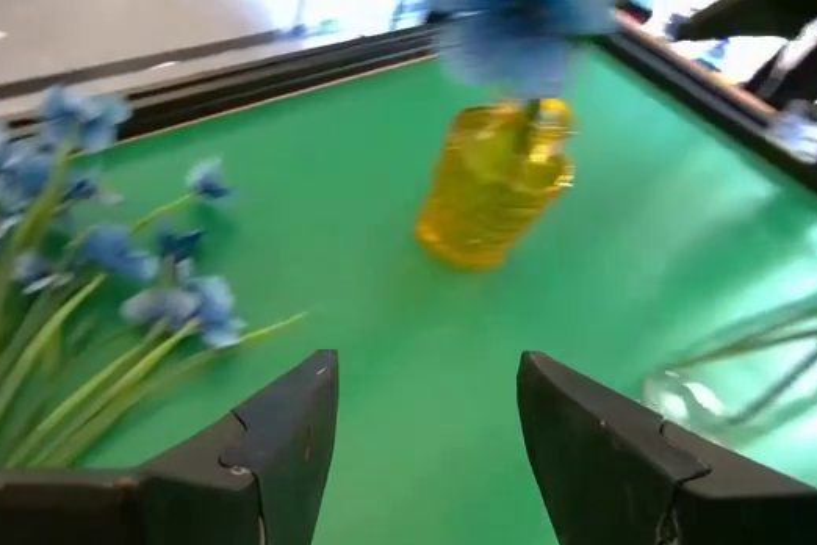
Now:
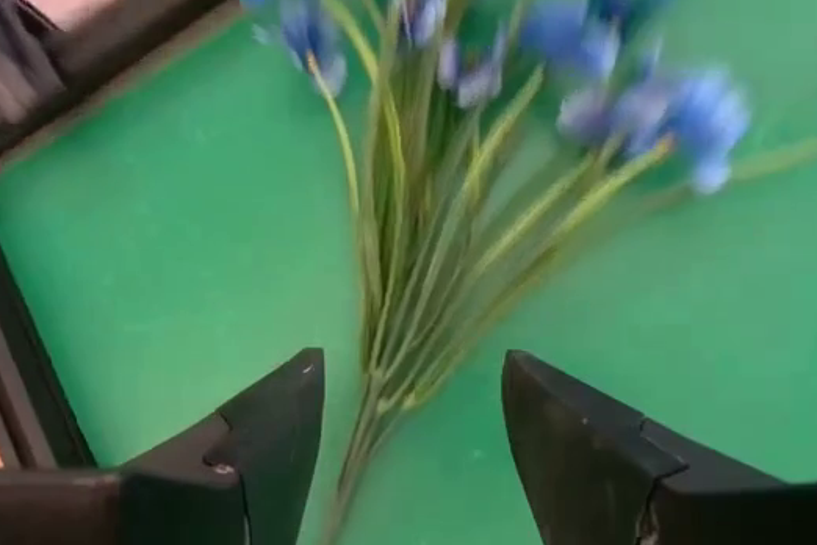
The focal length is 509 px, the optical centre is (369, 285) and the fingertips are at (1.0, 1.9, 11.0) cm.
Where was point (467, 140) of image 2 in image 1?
[35, 320]
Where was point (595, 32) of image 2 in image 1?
[140, 250]
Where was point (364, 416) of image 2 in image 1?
out of view
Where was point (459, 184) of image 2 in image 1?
[22, 352]
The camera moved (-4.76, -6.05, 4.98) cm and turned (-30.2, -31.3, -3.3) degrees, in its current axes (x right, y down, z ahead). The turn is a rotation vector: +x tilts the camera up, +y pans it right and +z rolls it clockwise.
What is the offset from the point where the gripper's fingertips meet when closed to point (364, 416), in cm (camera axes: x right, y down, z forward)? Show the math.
Same point in image 1: out of view, so can't triangulate
Depth by eye ≈ 17.8 cm
Right of the camera = (x - centre x) × depth / focal length = (364 - 369) × 17.8 / 509 = -0.2 cm
Down from the camera = (y - centre y) × depth / focal length = (416 - 285) × 17.8 / 509 = 4.6 cm
From the fingertips = (right, down, depth) - fingertips = (-0.2, 4.6, 17.8) - (1.0, 1.9, 11.0) = (-1.2, 2.7, 6.8) cm
Is that point where the fingertips would close? no
